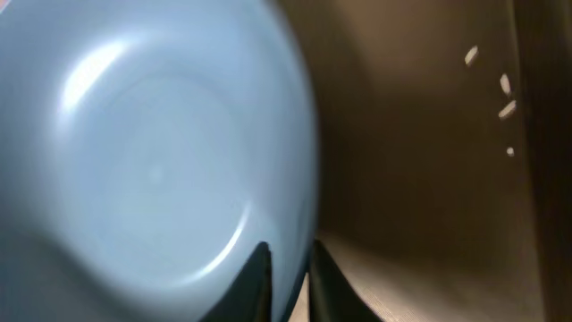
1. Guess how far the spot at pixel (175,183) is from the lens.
around 0.146 m
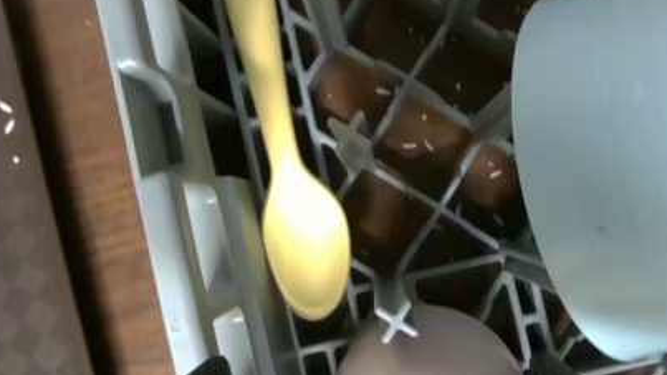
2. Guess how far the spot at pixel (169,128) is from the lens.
around 0.165 m
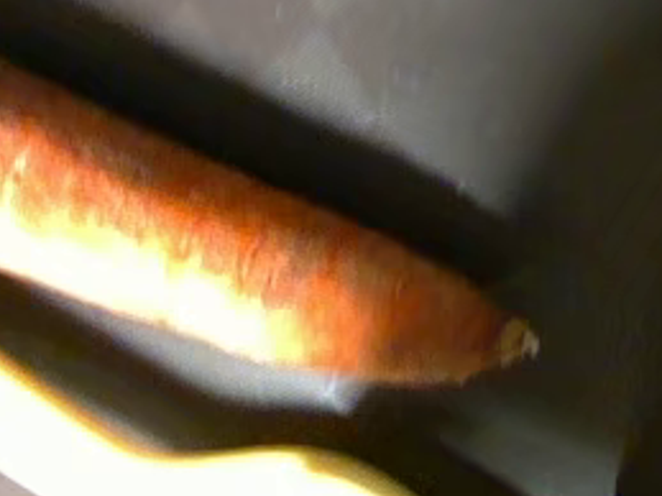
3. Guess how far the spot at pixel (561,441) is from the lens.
around 0.091 m
